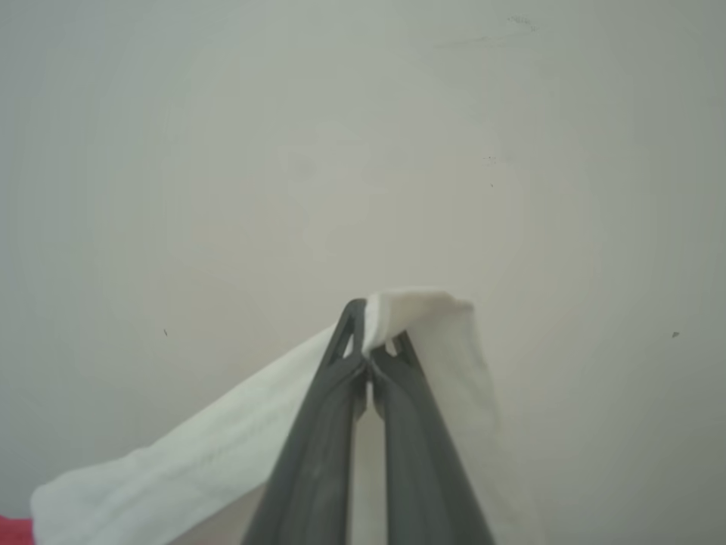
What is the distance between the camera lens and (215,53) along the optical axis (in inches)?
16.40

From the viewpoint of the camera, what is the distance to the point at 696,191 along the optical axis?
31.9cm

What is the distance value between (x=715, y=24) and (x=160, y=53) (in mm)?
533

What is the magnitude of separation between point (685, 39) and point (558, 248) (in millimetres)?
202

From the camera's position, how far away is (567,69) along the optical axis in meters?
0.33

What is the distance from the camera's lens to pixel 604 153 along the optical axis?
1.097 feet

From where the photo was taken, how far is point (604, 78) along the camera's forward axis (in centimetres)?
32.3

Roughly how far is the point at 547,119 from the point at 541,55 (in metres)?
0.06

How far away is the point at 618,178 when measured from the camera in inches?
13.24

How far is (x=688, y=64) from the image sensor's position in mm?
301

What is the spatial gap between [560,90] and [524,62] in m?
0.04

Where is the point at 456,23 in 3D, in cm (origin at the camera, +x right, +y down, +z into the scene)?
(8.7, -23.2, 35.2)

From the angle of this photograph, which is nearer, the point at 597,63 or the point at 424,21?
the point at 597,63

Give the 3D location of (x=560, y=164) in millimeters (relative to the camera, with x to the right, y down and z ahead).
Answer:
(189, -103, 347)

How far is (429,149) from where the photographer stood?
1.241ft
